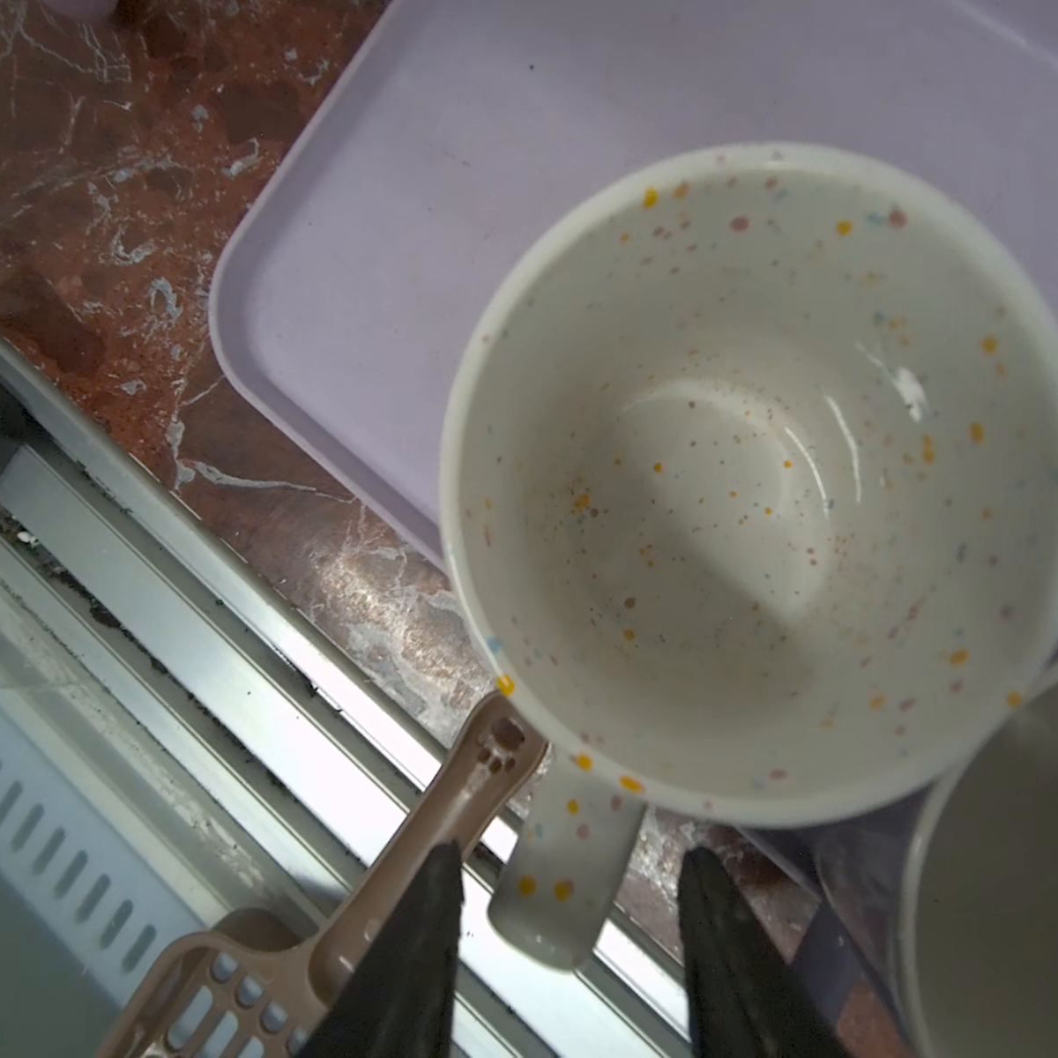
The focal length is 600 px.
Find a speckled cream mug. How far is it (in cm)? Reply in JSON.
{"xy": [770, 450], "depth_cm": 16.7}
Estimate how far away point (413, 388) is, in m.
0.191
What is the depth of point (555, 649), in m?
0.105
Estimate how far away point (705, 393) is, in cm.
16.8
